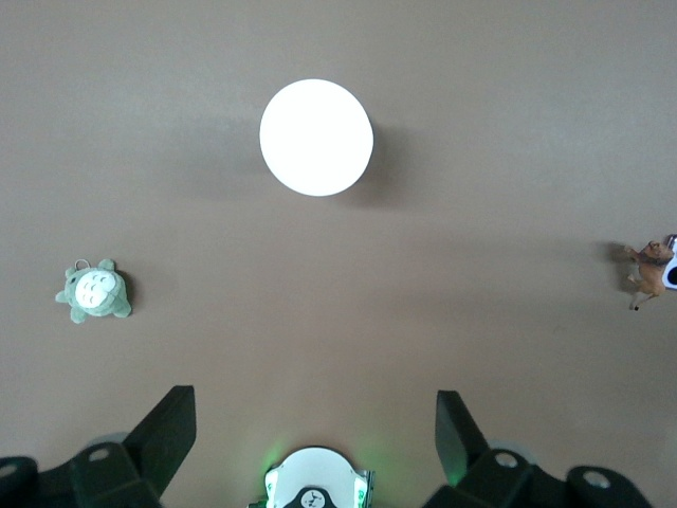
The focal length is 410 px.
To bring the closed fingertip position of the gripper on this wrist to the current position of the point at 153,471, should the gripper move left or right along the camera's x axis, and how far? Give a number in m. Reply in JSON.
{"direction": "left", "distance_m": 0.045}

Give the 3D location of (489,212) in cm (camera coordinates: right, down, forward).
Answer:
(23.4, -7.4, 65.0)

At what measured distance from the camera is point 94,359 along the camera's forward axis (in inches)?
28.38

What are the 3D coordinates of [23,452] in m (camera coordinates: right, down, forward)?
(-0.597, 0.364, 0.765)

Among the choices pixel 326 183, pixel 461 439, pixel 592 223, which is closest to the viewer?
pixel 461 439

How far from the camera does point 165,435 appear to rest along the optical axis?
0.409 ft

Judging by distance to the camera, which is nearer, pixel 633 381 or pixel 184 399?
pixel 184 399

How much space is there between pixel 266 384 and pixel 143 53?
1.860ft

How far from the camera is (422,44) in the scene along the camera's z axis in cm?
59.9

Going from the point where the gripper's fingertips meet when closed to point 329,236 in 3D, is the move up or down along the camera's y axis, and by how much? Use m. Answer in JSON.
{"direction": "up", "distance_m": 0.098}

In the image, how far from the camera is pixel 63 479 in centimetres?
10.1

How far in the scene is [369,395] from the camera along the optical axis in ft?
2.38

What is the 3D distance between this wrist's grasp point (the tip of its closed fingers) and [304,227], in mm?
513

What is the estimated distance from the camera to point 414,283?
678 millimetres

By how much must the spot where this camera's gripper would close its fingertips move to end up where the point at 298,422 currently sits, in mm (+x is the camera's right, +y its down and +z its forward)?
(-67, 235, 575)

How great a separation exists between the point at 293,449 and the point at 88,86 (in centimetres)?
69.5

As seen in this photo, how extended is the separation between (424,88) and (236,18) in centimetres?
29.6

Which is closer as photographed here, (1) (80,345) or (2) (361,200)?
(2) (361,200)

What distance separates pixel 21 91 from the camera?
624 millimetres

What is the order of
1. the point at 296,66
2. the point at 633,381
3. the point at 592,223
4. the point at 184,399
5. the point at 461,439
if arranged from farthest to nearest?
the point at 633,381 > the point at 592,223 > the point at 296,66 > the point at 184,399 > the point at 461,439

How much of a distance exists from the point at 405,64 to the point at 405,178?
167 millimetres

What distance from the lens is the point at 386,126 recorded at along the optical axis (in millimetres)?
626

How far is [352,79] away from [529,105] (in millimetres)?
269

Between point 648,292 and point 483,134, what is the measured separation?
35.6cm

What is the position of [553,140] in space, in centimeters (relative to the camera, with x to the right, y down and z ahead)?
(32.5, -18.1, 62.5)

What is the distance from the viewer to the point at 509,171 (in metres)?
0.64

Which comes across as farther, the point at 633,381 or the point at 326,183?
the point at 633,381
